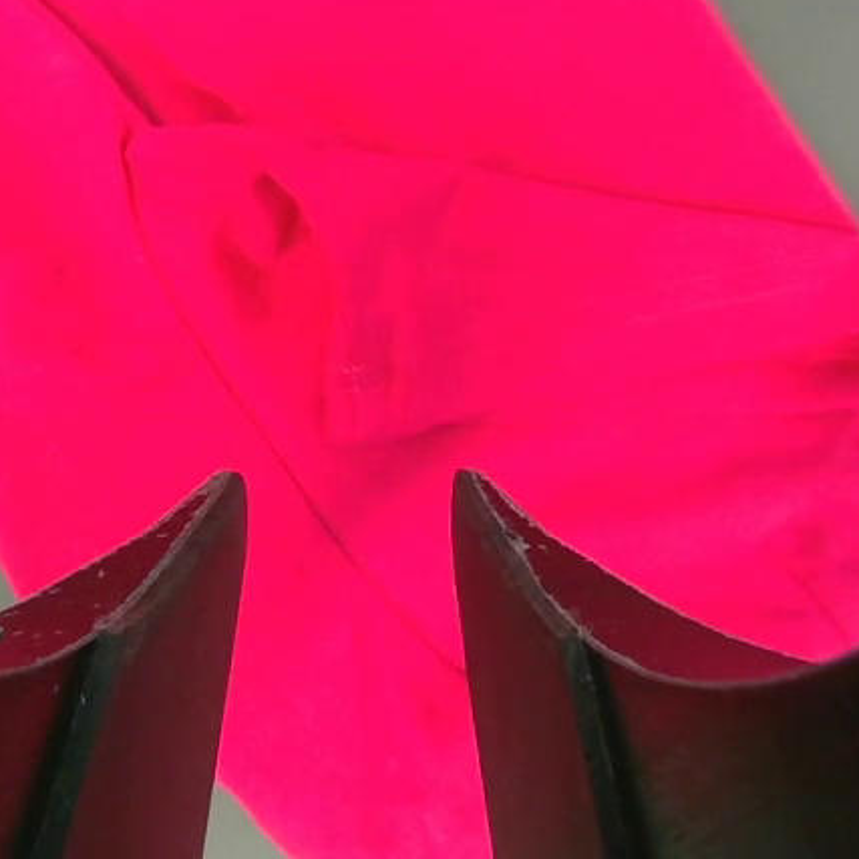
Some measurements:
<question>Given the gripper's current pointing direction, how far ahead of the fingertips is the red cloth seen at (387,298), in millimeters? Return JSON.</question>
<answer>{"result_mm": 60}</answer>
